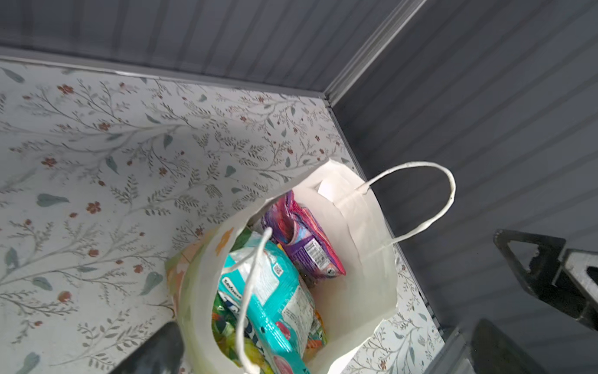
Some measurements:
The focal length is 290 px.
> does the spot at pixel x=69, y=75 sit closer to the lens than the spot at pixel x=327, y=280 does
Format: JSON
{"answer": false}
> does the spot at pixel x=531, y=170 sit closer to the lens than the spot at pixel x=288, y=216 does
Format: JSON
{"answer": false}
> does the spot at pixel x=163, y=121 sit closer to the lens than the spot at pixel x=145, y=326 does
Format: JSON
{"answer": false}
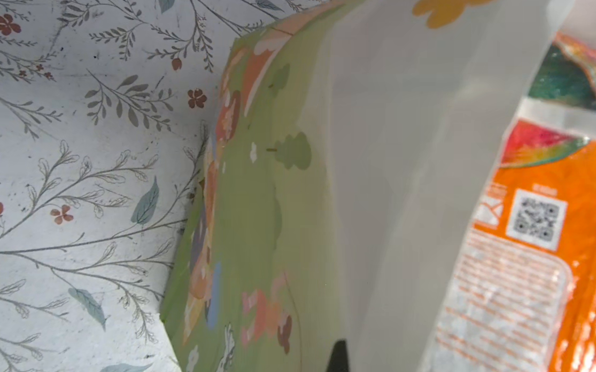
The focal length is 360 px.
> does the spot at pixel x=595, y=277 sit closer to the lens than the spot at pixel x=111, y=249 does
Format: JSON
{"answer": true}
> does the spot at pixel x=200, y=314 sit closer to the lens than the spot at pixel x=172, y=287 does
Format: JSON
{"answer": true}
